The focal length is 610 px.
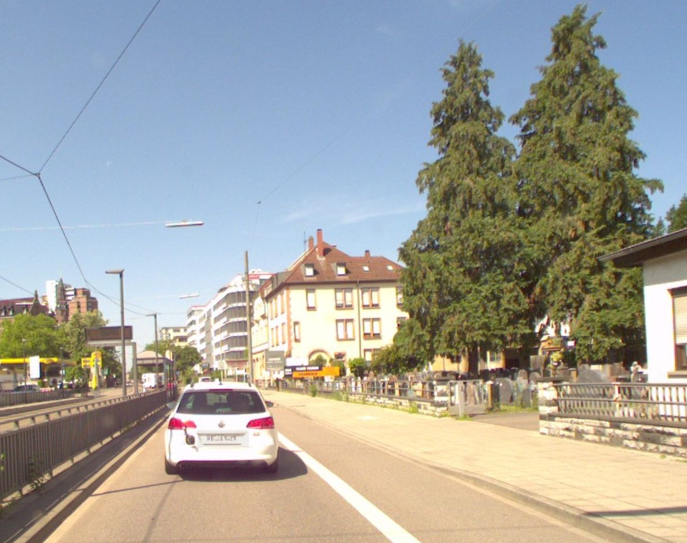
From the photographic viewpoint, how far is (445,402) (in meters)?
21.3

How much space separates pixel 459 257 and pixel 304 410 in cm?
957

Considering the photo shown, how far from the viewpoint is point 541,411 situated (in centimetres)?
1322

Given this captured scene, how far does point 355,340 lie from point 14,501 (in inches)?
2481

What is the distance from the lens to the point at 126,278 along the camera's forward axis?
59.1ft

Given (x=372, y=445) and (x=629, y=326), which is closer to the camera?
(x=372, y=445)

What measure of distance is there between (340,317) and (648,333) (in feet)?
179

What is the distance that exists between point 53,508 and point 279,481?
3349 millimetres

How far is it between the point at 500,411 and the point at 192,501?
14014 millimetres

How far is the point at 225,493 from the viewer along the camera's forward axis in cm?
738

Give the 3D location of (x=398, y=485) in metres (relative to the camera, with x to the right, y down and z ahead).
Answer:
(0.70, 2.86, 8.32)

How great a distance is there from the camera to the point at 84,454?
401 inches

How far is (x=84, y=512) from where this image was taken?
5972 millimetres

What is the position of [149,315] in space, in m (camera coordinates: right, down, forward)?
(-9.73, 2.03, 29.19)

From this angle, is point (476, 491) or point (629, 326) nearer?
point (476, 491)

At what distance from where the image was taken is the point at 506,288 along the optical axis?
28.3 metres

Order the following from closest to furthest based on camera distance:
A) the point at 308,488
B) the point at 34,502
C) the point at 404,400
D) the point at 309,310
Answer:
the point at 34,502 → the point at 308,488 → the point at 404,400 → the point at 309,310

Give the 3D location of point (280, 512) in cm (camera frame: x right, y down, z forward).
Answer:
(-68, 257, 636)

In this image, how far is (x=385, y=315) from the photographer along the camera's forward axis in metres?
69.2

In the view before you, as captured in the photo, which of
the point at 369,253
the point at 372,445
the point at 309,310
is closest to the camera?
the point at 372,445

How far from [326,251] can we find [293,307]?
966 centimetres

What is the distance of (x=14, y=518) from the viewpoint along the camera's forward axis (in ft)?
17.3
